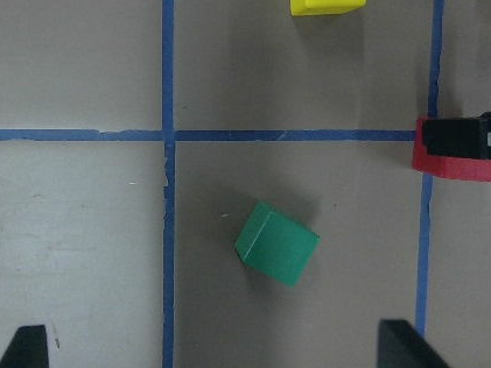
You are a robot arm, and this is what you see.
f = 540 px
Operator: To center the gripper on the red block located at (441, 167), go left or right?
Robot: right
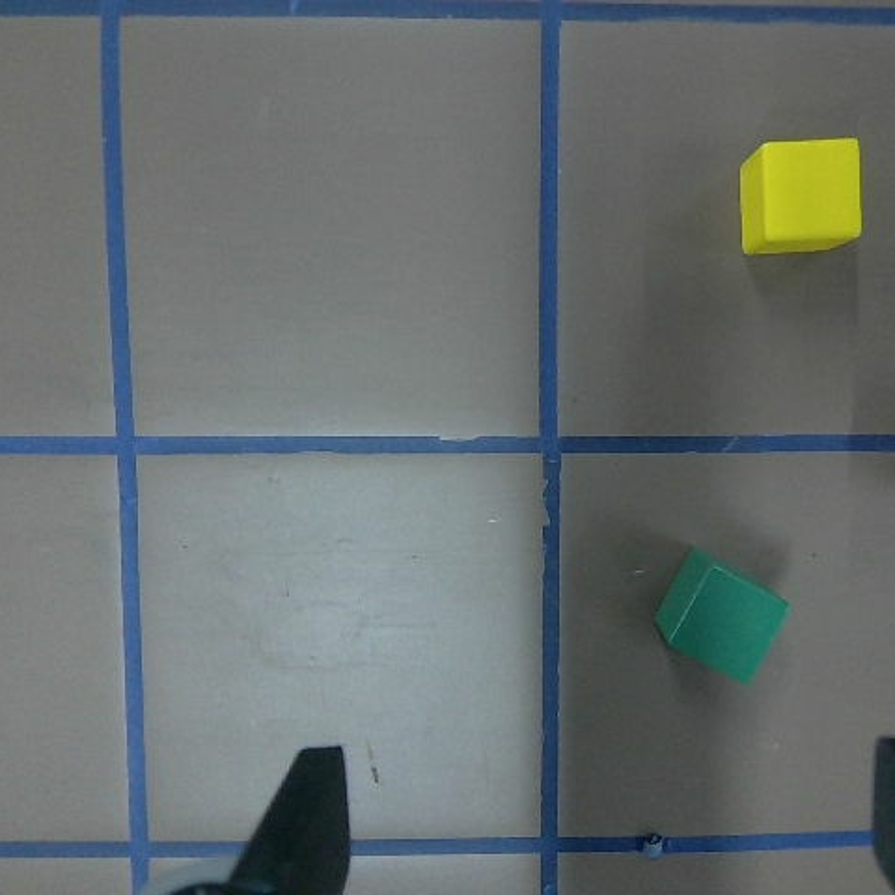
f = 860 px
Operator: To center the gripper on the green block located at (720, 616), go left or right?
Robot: right
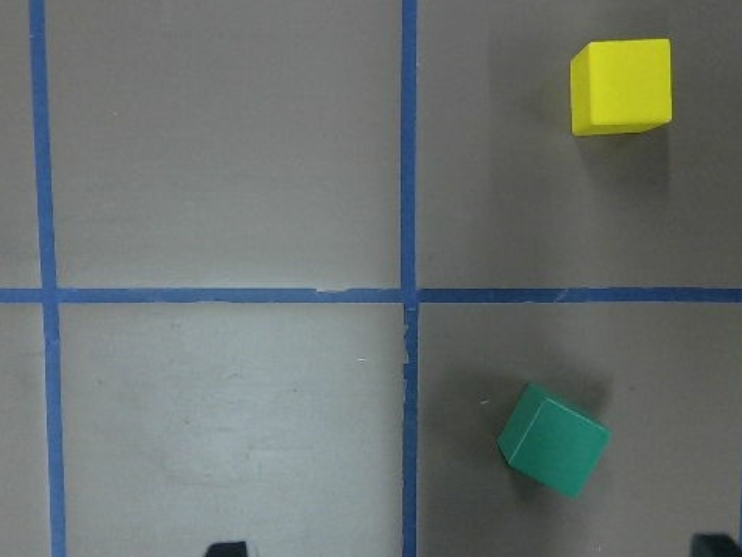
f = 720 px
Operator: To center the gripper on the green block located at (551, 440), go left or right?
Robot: right
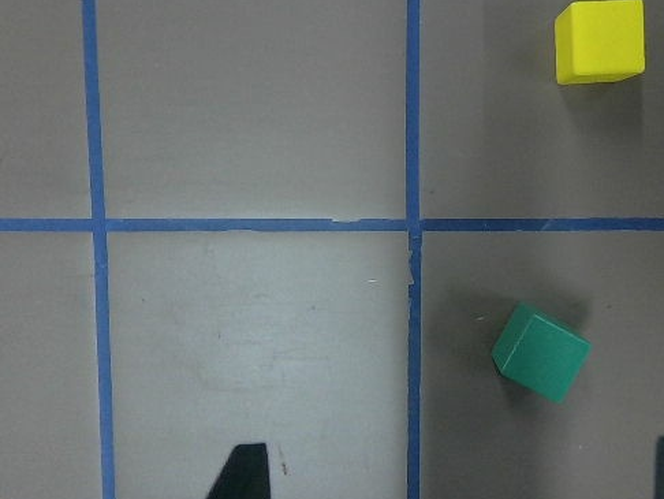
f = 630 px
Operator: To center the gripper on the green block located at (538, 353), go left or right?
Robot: right
